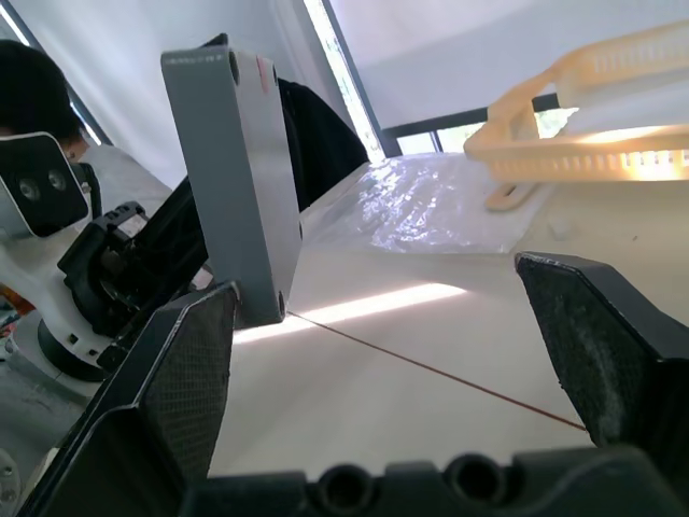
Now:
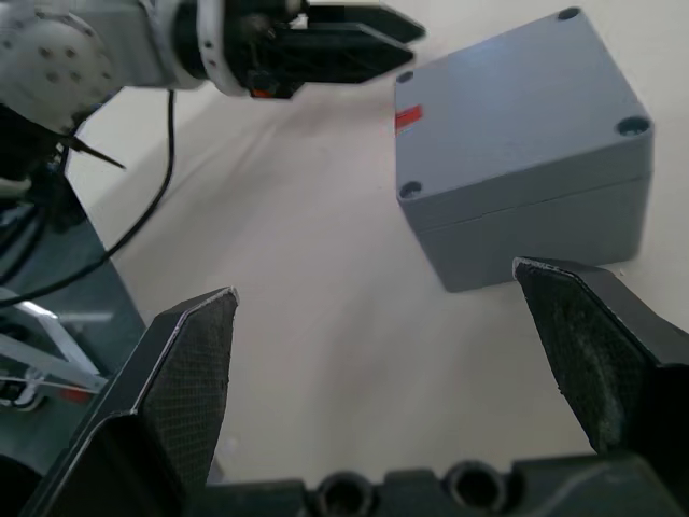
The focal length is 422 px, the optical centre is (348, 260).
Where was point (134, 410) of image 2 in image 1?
on the gripper
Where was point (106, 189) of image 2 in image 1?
out of view
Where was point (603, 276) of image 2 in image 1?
on the gripper
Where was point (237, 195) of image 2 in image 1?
out of view
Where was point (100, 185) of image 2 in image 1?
out of view
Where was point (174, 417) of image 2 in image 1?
on the gripper
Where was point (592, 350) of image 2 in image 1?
on the gripper
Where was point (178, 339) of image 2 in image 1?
on the gripper
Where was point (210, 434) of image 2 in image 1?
on the gripper
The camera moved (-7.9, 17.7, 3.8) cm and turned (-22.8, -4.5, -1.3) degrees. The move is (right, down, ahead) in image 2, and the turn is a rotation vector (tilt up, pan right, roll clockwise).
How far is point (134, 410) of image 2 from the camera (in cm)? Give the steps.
Same point in image 1: it moves with the camera, so can't triangulate
Estimated depth ≈ 5.8 cm
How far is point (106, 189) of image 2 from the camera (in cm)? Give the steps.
Same point in image 1: out of view, so can't triangulate
Estimated depth ≈ 37.4 cm
